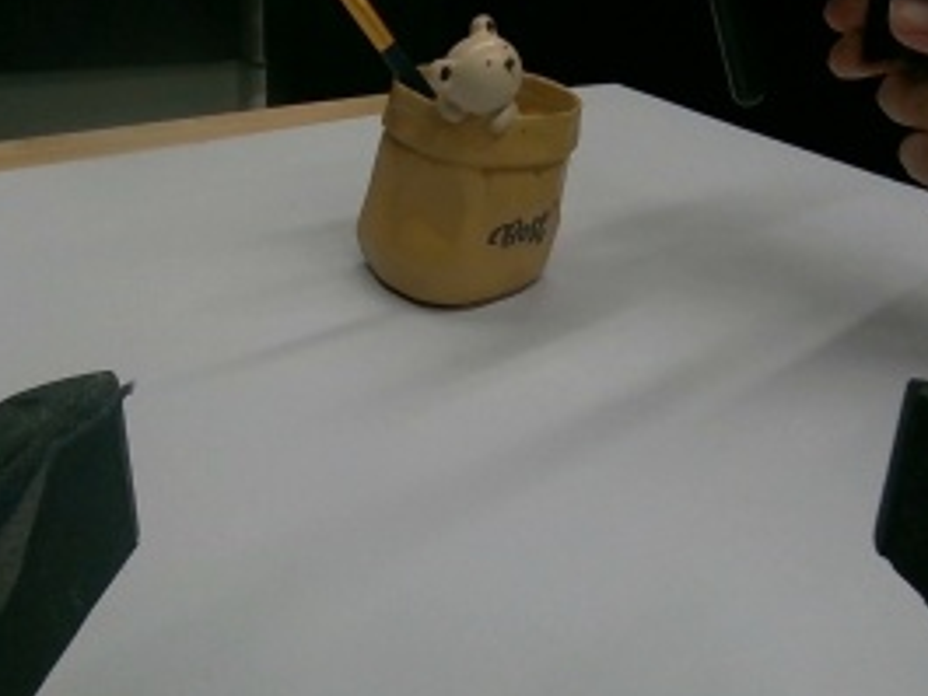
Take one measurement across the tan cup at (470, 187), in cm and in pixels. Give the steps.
Real size ≈ 7.4 cm
Endpoints: (377, 167), (559, 207)
Size in pixels = sqrt((559 - 377)^2 + (207 - 167)^2) = 186 px
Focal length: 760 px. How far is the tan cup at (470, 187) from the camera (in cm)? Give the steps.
Depth = focal length * real size / size in pixels = 760 * 7.4 / 186 = 30.2 cm
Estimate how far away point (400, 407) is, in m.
0.250
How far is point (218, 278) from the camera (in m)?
0.306
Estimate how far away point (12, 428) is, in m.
0.068
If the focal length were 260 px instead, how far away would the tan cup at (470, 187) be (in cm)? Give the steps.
Depth = focal length * real size / size in pixels = 260 * 7.4 / 186 = 10.3 cm
